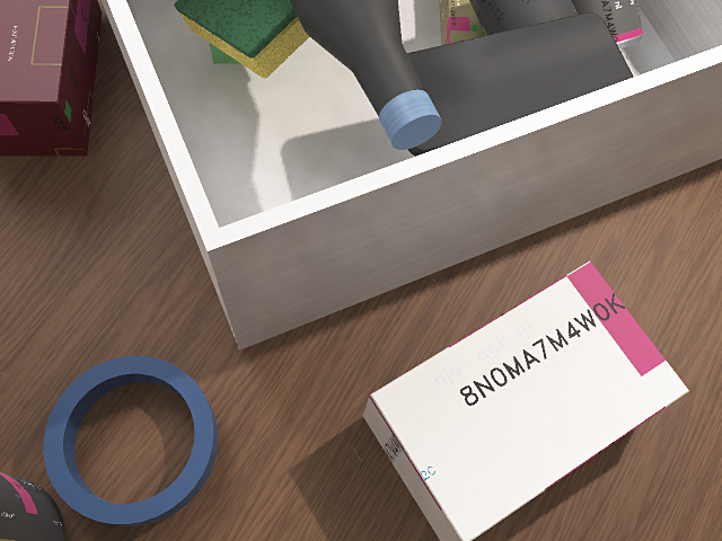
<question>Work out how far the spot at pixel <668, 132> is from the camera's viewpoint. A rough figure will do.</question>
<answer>The camera is 471 millimeters from the spot at pixel <668, 132>.</answer>
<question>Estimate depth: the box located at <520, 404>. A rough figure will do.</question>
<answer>438 millimeters.</answer>
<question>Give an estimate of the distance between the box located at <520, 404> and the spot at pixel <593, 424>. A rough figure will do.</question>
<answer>Best guess: 42 millimeters.</answer>
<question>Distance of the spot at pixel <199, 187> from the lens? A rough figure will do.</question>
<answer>360 millimeters.</answer>
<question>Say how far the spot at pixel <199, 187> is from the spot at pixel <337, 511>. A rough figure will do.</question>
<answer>My estimate is 226 millimeters.</answer>
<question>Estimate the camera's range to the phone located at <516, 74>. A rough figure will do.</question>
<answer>482 millimeters.</answer>
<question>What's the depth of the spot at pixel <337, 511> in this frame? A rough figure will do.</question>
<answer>That's 475 millimeters.</answer>
